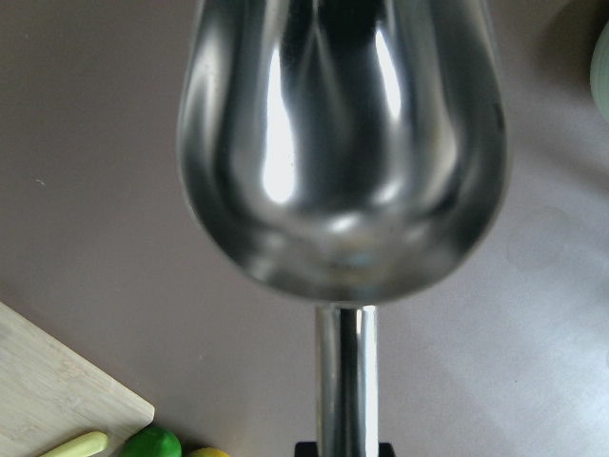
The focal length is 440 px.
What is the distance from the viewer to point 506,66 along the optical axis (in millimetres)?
354

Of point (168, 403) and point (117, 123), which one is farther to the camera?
point (168, 403)

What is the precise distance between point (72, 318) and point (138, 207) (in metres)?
0.11

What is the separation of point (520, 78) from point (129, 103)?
0.30 m

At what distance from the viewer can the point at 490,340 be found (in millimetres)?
474

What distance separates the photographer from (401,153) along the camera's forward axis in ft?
0.40

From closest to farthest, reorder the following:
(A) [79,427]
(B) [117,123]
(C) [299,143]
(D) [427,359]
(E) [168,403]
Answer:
1. (C) [299,143]
2. (B) [117,123]
3. (A) [79,427]
4. (E) [168,403]
5. (D) [427,359]

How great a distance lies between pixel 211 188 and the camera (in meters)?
0.12

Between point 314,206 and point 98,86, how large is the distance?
0.788 ft

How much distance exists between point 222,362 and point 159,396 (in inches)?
2.53

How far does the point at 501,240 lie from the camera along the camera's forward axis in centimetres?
42.4

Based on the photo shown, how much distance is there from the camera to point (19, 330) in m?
0.33

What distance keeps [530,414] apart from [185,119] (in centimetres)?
58.1

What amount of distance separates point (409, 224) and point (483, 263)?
33.9cm

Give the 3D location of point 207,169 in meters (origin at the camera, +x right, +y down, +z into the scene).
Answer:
(-0.027, -0.016, 0.123)

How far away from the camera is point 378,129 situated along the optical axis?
0.389ft

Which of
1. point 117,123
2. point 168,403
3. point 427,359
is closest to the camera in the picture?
point 117,123

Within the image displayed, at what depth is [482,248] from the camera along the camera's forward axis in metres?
0.42

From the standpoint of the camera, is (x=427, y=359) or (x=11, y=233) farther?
(x=427, y=359)

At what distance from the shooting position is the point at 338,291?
11.6cm

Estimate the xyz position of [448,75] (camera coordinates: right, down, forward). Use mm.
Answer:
(43, -46, 133)

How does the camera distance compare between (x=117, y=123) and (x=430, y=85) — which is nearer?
(x=430, y=85)

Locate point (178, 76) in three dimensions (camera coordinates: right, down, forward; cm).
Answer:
(-8.7, -10.2, 30.0)
